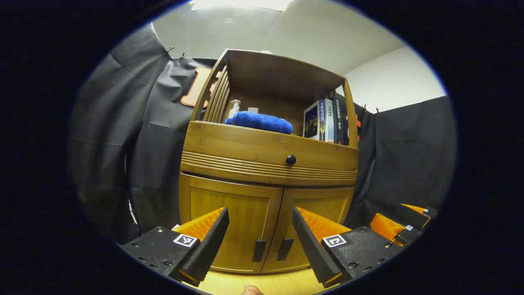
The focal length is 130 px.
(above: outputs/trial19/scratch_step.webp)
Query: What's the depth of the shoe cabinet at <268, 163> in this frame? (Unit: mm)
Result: 306 mm from the camera.
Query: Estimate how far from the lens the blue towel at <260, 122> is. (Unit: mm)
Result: 348 mm, roughly.
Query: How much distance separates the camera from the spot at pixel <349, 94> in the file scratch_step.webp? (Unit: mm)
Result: It's roughly 414 mm from the lens.
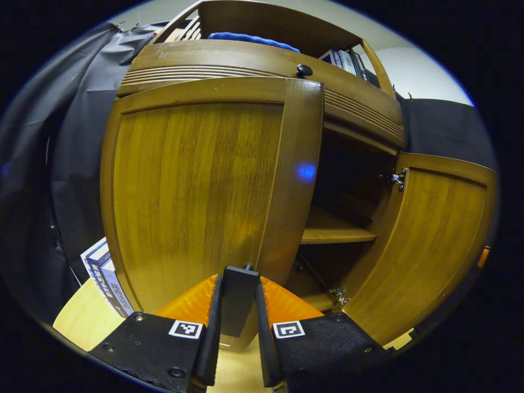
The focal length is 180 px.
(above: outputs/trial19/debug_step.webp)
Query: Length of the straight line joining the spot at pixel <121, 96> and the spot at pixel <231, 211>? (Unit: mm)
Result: Roughly 245 mm.
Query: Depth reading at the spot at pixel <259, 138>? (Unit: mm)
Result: I'd estimate 128 mm.
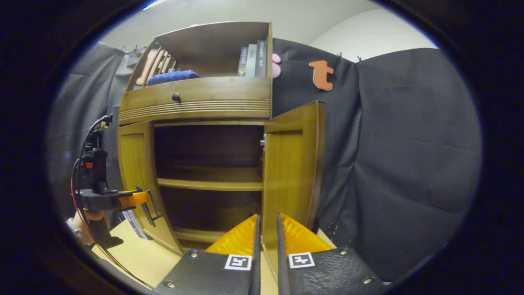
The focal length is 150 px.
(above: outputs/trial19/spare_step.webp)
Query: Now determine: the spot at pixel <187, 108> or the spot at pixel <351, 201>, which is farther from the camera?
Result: The spot at pixel <351, 201> is further away.
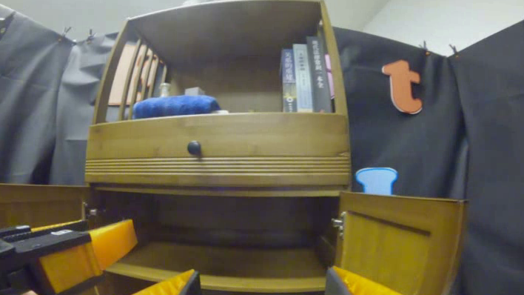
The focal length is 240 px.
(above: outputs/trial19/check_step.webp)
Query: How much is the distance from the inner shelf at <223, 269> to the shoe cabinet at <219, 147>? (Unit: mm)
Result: Estimated: 315 mm.
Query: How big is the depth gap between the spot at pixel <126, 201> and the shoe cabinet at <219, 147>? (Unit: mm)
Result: Around 111 mm, I think.
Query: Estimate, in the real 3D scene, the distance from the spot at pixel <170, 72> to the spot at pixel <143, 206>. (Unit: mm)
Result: They're about 686 mm apart.
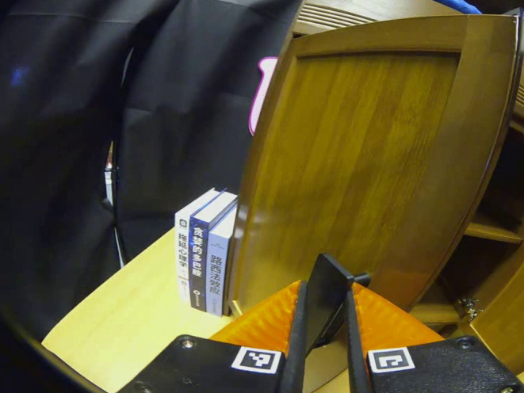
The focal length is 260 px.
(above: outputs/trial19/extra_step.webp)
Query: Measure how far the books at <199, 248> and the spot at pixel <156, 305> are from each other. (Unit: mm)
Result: My estimate is 213 mm.
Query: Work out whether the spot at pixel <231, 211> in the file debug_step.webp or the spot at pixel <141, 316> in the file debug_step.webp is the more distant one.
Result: It would be the spot at pixel <231, 211> in the file debug_step.webp.
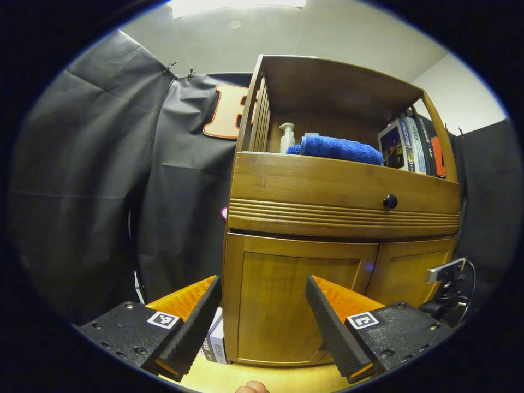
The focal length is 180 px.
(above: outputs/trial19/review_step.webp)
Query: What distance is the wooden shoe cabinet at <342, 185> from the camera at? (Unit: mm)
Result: The depth is 253 mm.
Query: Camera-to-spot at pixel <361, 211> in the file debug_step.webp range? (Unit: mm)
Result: Around 390 mm.
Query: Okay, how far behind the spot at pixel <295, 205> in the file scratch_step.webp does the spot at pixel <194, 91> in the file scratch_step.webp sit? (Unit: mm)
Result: The spot at pixel <194, 91> in the file scratch_step.webp sits 332 mm further back.
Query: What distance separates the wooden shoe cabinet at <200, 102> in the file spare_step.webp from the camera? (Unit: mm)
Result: The depth is 378 mm.
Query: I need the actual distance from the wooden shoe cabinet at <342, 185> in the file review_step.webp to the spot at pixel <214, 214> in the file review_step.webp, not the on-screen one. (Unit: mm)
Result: Estimated: 491 mm.
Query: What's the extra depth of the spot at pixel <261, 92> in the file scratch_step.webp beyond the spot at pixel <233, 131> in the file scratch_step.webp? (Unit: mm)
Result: Just about 429 mm.
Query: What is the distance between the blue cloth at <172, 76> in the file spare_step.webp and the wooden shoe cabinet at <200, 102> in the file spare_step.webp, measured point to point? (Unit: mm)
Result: The distance is about 192 mm.
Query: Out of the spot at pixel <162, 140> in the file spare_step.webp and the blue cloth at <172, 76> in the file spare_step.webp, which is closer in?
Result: It's the blue cloth at <172, 76> in the file spare_step.webp.
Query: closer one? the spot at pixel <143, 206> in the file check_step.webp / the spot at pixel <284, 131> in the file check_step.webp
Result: The spot at pixel <284, 131> in the file check_step.webp is closer to the camera.
